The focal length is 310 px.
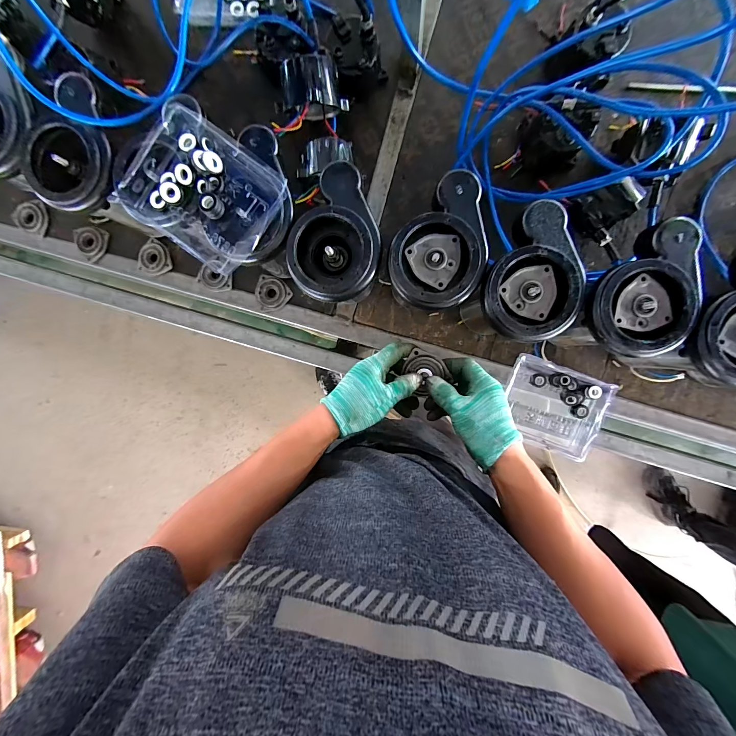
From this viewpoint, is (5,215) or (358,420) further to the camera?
(5,215)

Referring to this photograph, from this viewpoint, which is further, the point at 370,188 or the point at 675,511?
the point at 675,511

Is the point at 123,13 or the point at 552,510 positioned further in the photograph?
the point at 123,13

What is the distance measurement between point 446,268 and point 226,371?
1.303 meters

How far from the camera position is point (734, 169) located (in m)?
0.509

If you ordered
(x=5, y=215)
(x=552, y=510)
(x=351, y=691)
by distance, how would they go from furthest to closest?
(x=5, y=215) → (x=552, y=510) → (x=351, y=691)

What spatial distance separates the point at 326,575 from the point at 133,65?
3.104ft

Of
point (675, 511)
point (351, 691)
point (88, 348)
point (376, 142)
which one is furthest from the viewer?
point (88, 348)

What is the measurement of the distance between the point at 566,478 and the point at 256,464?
4.630ft

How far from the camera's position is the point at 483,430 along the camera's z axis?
0.361 meters

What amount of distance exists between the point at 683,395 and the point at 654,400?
0.052m

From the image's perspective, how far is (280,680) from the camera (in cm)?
16.1

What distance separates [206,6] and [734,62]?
2.945ft

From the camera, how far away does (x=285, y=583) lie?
20.7cm

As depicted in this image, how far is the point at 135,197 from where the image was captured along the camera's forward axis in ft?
1.332

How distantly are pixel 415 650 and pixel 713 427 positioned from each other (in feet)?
2.223

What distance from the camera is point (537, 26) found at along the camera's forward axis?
0.516 meters

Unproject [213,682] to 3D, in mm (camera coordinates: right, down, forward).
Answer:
(-80, 164, 164)

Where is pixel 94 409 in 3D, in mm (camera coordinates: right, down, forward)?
(-1283, 194, 1468)

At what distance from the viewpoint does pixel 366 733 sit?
0.145 metres

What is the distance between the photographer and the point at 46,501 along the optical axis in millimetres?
1441

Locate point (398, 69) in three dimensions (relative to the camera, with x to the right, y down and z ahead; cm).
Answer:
(5.2, -51.8, 54.0)

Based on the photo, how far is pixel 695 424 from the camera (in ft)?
1.775
